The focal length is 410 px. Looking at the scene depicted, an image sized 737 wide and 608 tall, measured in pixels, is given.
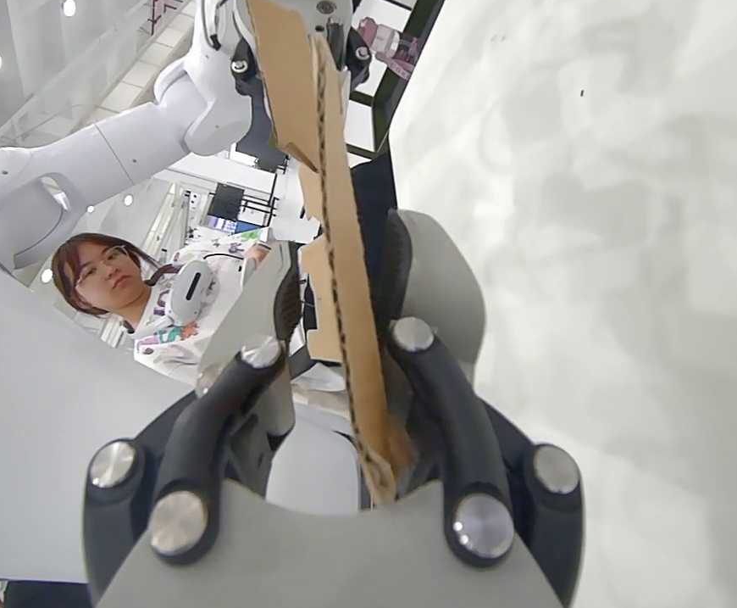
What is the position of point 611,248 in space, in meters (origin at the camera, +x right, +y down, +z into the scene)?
(0.135, -0.032, 0.222)

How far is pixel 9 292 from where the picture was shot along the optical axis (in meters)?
0.357

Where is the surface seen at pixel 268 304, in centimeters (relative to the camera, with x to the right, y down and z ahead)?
(-2.5, -0.1, 10.0)

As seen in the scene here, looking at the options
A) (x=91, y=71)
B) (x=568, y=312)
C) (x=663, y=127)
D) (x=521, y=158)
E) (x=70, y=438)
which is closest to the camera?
(x=663, y=127)

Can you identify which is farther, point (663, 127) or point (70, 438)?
point (70, 438)

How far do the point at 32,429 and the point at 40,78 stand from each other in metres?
5.516

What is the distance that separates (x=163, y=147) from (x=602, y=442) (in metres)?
0.536

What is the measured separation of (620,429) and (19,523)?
1.425ft

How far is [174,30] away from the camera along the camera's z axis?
5.069m

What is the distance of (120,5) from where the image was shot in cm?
449.6

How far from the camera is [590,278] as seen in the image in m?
0.235

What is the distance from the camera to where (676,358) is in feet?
0.605

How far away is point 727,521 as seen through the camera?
15.8 centimetres

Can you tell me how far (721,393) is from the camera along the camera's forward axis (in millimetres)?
165

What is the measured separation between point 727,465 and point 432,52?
0.532 meters

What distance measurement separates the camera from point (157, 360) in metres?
0.925

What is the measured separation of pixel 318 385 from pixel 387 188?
491mm

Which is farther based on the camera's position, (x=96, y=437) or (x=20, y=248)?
(x=20, y=248)

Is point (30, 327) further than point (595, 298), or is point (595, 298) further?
point (30, 327)

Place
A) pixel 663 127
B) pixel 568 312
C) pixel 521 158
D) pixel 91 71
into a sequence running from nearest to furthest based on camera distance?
1. pixel 663 127
2. pixel 568 312
3. pixel 521 158
4. pixel 91 71

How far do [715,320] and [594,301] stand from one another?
0.066 metres

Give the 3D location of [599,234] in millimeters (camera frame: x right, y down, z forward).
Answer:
(134, -41, 231)

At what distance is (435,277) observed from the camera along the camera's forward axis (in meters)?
0.101
